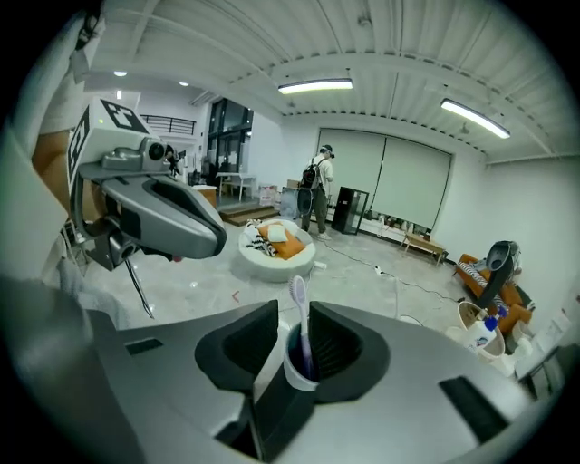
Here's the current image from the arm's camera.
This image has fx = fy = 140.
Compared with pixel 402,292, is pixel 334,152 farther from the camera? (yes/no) yes
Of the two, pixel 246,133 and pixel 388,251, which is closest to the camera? pixel 388,251
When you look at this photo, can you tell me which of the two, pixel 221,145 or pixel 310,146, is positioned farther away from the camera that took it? pixel 221,145
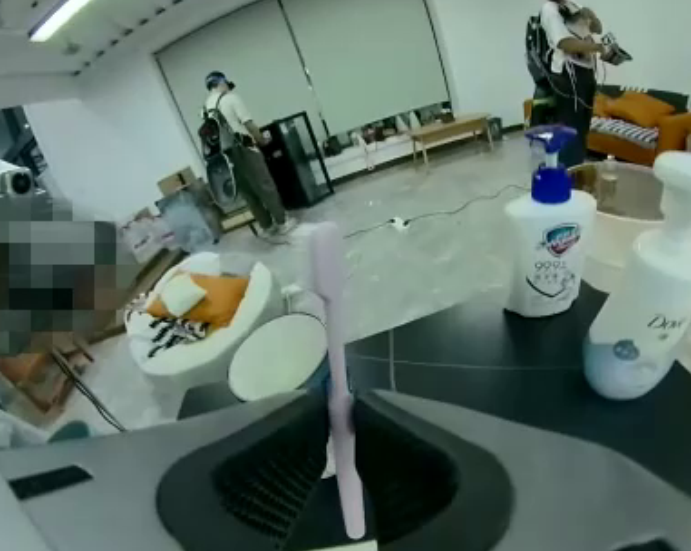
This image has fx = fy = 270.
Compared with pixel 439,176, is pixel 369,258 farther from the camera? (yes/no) no
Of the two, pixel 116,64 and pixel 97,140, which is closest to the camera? pixel 116,64
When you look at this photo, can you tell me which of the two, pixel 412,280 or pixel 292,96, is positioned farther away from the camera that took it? pixel 292,96
